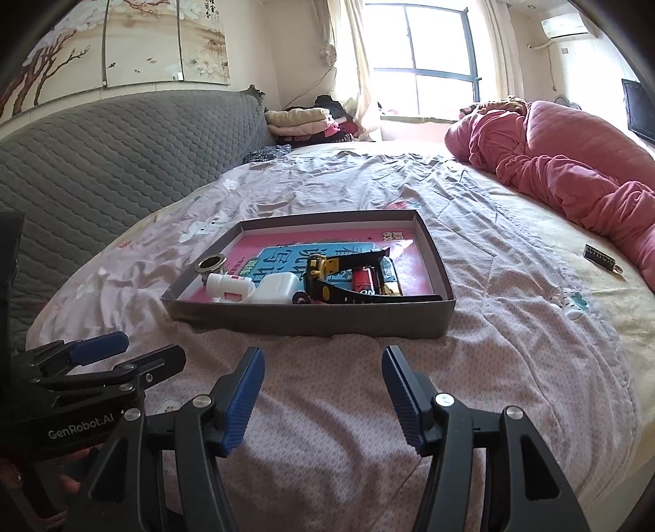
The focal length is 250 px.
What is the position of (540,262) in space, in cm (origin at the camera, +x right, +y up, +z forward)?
(30.2, 3.3, 25.4)

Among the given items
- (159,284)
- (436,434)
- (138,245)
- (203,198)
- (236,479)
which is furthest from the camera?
(203,198)

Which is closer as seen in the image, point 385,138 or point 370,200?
point 370,200

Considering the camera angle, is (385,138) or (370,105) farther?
(385,138)

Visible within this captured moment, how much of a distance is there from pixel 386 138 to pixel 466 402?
9.747 ft

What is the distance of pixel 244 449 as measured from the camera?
13.9 cm

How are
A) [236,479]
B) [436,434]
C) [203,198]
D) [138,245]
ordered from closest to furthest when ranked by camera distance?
[436,434] < [236,479] < [138,245] < [203,198]

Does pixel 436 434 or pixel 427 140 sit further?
pixel 427 140

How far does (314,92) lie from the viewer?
2172 millimetres

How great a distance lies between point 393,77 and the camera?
2425mm

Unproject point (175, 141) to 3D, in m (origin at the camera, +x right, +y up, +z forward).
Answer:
(-0.666, 0.647, 0.837)

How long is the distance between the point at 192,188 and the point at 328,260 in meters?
1.02

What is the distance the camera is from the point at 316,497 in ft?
0.37

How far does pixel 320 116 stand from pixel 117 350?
79.24 inches

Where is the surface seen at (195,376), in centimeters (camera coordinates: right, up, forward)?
(-11.8, -8.2, 19.7)

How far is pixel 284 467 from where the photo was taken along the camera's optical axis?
0.418ft

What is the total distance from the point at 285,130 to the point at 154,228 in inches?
62.72

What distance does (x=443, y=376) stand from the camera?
163mm

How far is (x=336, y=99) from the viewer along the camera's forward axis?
7.093ft

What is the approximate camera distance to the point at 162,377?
0.385 feet

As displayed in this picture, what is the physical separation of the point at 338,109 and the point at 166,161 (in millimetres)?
1945

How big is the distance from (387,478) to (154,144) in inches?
46.44

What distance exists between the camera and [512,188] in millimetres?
573
